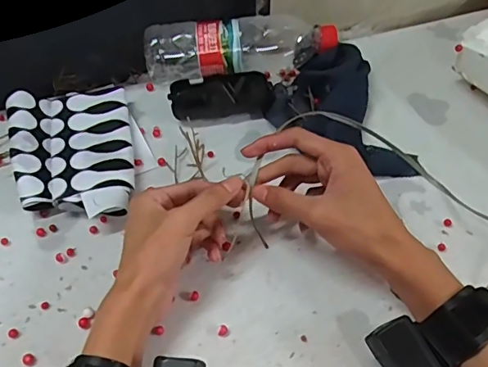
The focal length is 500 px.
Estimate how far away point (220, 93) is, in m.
0.540
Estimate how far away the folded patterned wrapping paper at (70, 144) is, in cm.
49.7
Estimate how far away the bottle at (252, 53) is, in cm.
57.2
